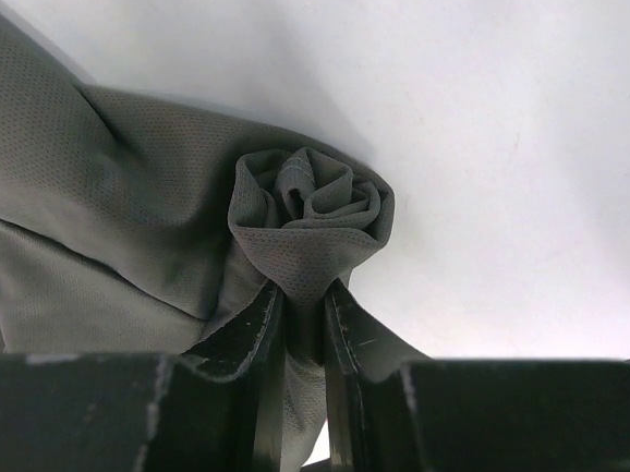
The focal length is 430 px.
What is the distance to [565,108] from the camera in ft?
0.432

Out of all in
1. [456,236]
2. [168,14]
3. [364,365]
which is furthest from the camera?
[456,236]

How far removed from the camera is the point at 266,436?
0.240 ft

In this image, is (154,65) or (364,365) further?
(154,65)

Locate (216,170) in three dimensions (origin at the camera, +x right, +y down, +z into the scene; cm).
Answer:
(-3.3, -2.2, 14.2)

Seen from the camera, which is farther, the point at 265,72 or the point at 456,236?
the point at 456,236

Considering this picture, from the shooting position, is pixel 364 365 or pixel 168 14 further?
pixel 168 14

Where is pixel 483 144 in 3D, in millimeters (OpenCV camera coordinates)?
(55, -30, 140)

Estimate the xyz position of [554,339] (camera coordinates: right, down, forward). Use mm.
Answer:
(99, 43, 176)

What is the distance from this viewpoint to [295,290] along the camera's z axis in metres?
0.130

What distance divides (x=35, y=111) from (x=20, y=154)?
14mm

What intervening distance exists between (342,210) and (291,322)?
39 millimetres

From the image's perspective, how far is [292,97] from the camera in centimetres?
13.9

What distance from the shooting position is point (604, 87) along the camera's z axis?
0.128 m

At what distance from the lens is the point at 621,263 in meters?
0.156

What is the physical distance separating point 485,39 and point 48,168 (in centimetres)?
13.9

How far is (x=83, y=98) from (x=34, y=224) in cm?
5.2

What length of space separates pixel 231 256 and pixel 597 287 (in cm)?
13.9

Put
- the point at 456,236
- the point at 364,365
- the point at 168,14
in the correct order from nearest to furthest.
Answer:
the point at 364,365 < the point at 168,14 < the point at 456,236

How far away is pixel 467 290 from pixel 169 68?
136 millimetres

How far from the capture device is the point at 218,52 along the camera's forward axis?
134 millimetres

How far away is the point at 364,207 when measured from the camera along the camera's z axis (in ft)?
0.455

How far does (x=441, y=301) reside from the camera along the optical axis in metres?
0.173
